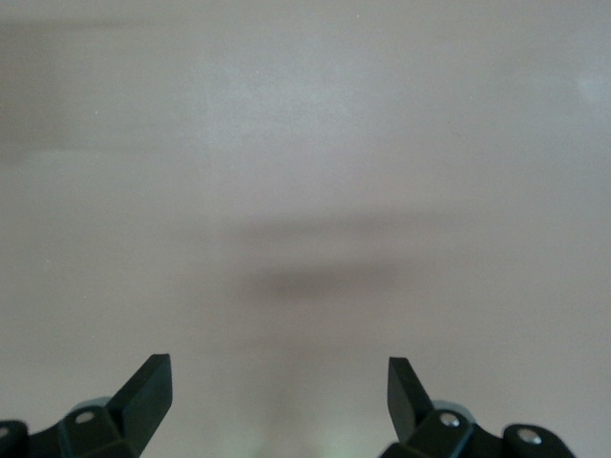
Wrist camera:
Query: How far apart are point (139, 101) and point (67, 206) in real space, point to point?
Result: 19.5 centimetres.
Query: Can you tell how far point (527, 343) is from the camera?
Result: 60.8 centimetres.
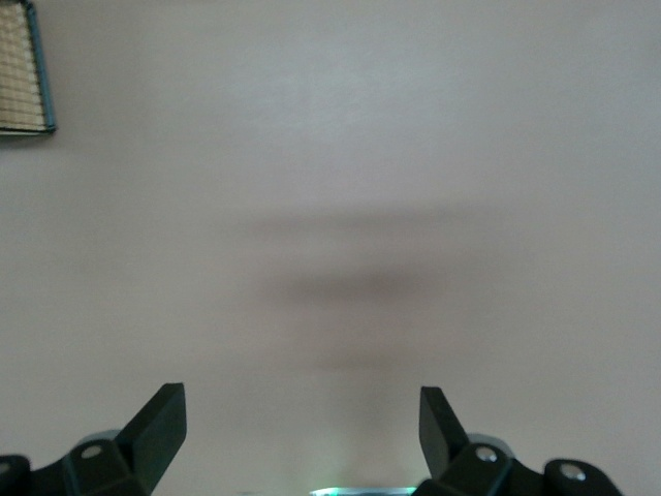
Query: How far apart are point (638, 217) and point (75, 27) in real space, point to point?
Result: 77.4 centimetres.
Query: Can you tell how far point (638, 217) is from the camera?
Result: 53.3 centimetres.
